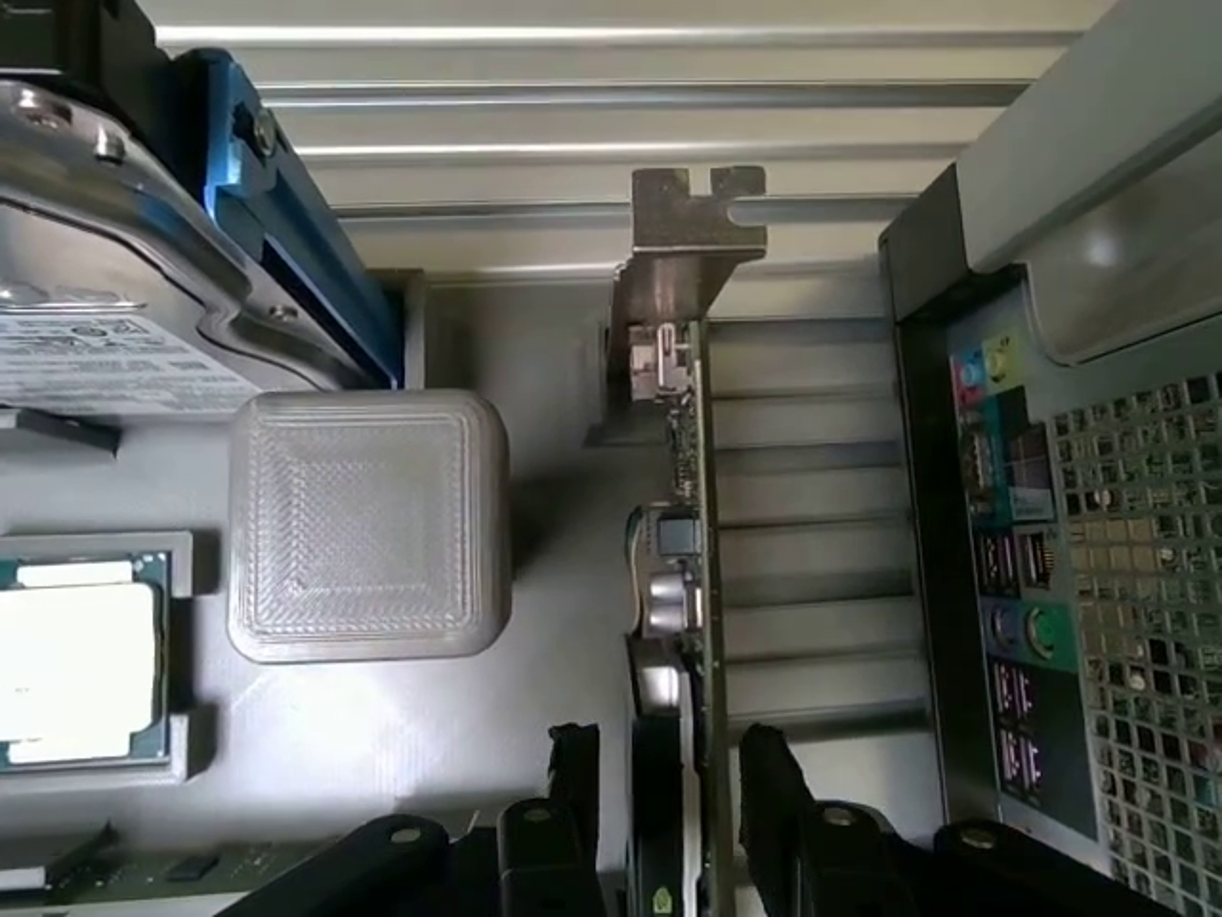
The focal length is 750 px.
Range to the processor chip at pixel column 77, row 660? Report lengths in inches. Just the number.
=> 7.5
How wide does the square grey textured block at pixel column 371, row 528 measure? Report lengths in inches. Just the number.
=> 1.1
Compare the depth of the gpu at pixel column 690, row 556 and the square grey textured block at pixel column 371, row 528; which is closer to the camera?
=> square grey textured block
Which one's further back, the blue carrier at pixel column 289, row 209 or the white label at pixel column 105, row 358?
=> white label
